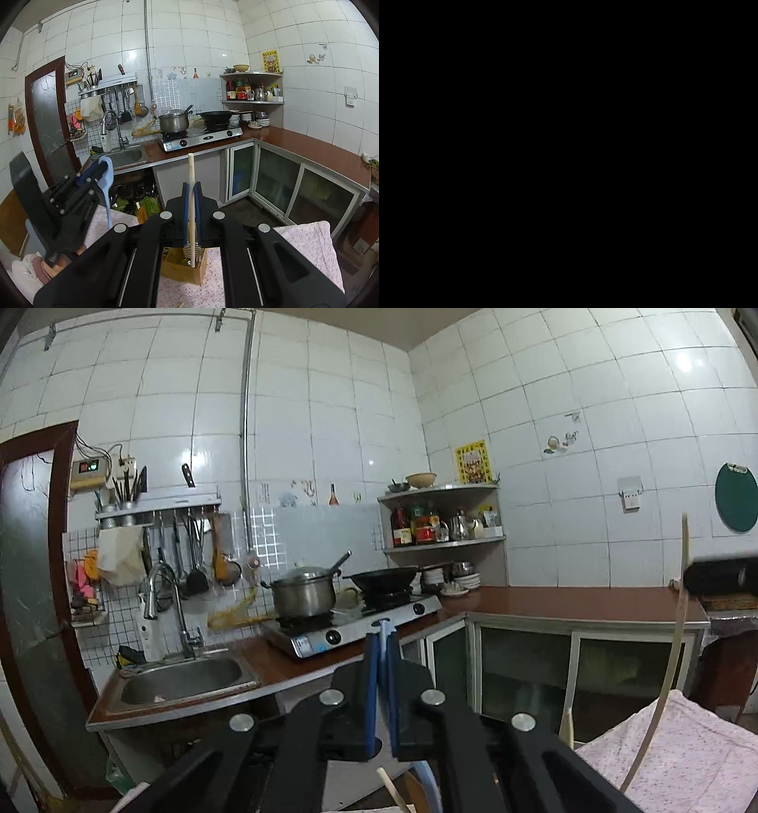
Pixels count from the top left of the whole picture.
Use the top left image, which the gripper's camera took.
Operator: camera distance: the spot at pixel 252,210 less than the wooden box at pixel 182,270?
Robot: no
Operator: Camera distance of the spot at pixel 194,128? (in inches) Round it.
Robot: around 53 inches
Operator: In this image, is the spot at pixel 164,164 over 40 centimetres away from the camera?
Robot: yes
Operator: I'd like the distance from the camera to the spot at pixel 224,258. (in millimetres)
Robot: around 51 millimetres
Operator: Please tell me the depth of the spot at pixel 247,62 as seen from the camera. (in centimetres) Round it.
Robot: around 159 centimetres
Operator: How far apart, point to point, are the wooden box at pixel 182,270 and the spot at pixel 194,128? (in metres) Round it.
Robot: around 1.22 metres
